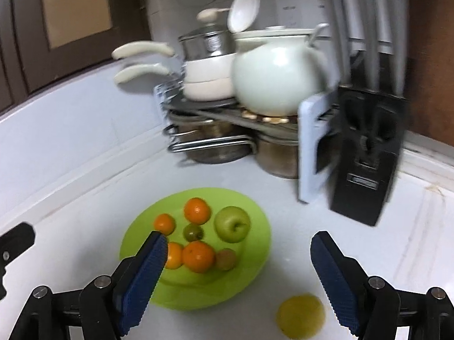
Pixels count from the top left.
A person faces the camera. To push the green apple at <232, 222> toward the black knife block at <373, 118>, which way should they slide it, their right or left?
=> left
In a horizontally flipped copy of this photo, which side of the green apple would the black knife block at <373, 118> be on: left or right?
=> left
